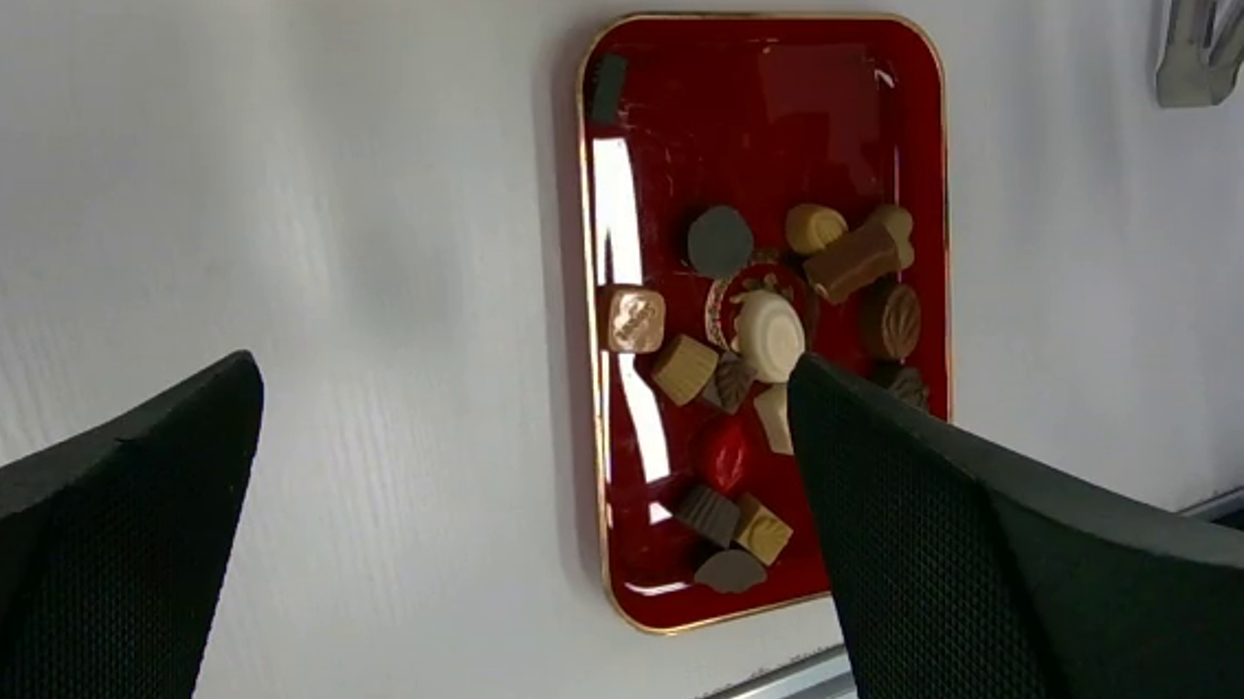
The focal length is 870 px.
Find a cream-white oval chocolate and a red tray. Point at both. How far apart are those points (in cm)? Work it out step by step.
Cream-white oval chocolate: at (768, 326), depth ≈ 34.9 cm
Red tray: at (752, 113), depth ≈ 35.3 cm
Difference across the image ≈ 8.7 cm
Depth difference = 35.3 − 34.9 = 0.4 cm
Total distance = √(difference across the image² + depth difference²) = √(8.7² + 0.4²) = 8.7 cm
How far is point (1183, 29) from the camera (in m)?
0.428
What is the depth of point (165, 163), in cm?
28.6
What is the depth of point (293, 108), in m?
0.298
